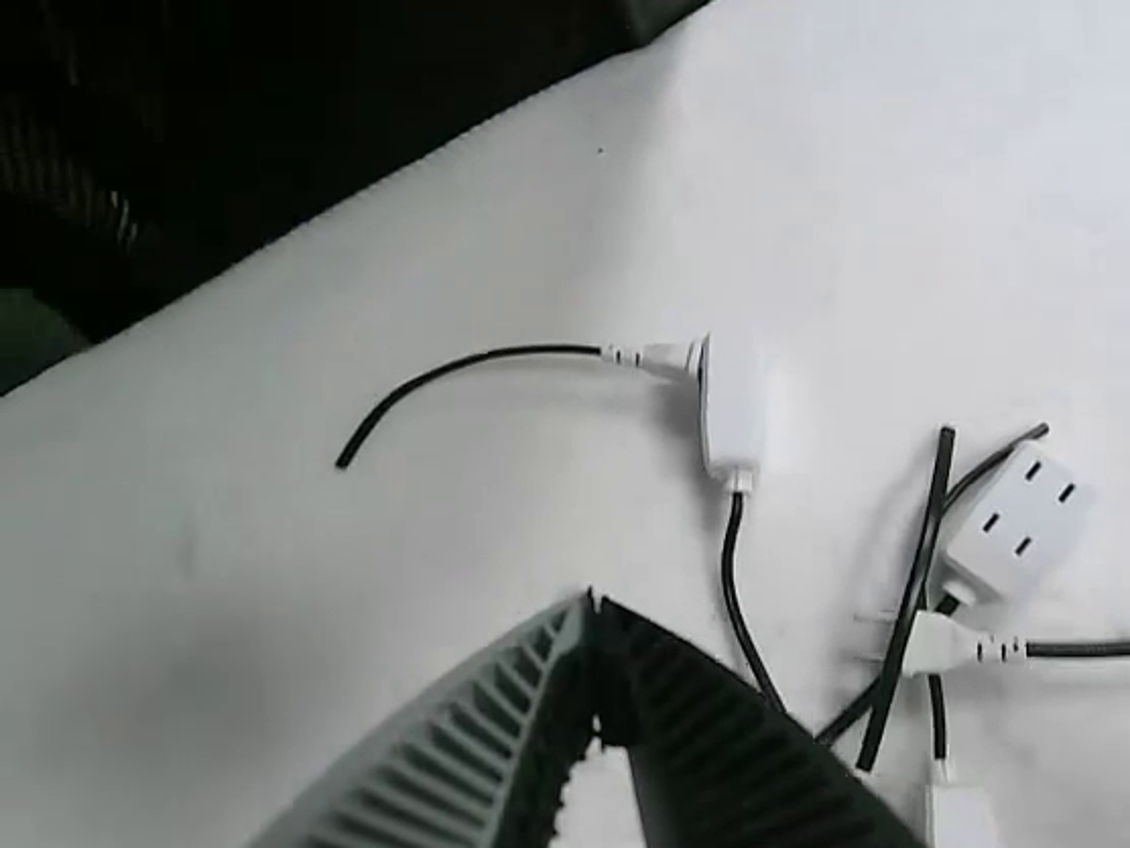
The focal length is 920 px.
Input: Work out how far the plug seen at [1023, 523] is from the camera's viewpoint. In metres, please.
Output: Approx. 0.294 m.
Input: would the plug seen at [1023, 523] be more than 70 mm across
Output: No.
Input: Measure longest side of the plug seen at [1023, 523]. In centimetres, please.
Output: Approx. 5.3 cm.
